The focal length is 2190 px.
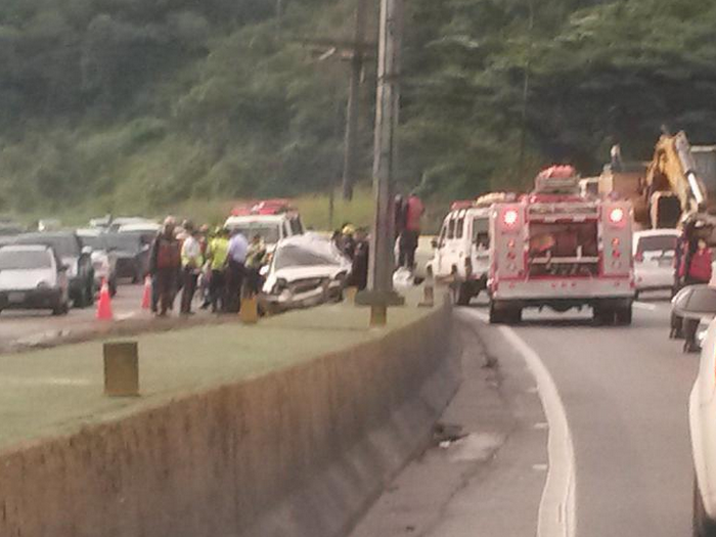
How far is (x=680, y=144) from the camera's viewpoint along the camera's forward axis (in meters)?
46.6

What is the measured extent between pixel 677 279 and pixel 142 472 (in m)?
22.7

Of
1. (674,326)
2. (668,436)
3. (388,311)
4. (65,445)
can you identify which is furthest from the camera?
(674,326)

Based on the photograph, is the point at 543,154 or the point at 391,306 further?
the point at 543,154

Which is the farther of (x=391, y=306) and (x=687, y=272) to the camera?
(x=687, y=272)

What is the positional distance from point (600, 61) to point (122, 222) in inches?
683

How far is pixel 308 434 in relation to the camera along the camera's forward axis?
10742 mm

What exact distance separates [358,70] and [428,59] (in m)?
30.6

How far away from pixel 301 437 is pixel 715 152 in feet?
139

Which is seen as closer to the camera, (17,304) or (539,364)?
(539,364)

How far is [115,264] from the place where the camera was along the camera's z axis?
56459mm

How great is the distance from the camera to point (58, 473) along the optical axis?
21.8 feet

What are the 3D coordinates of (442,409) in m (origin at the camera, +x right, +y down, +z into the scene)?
(0.69, 1.16, 17.97)

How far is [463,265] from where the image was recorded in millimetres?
39874

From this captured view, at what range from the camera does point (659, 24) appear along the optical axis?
7511 centimetres

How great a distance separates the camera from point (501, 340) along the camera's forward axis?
28826 mm

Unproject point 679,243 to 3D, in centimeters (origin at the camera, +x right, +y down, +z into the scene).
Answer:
(465, -35, 3147)

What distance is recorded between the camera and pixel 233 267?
3546cm

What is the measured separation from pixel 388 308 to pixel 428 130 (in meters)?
54.2

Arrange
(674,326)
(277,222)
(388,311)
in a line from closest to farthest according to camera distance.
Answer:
(388,311), (674,326), (277,222)

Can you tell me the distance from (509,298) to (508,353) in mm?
7280

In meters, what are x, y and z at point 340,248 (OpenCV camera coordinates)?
(-0.34, -0.39, 41.58)

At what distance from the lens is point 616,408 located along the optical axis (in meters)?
18.1
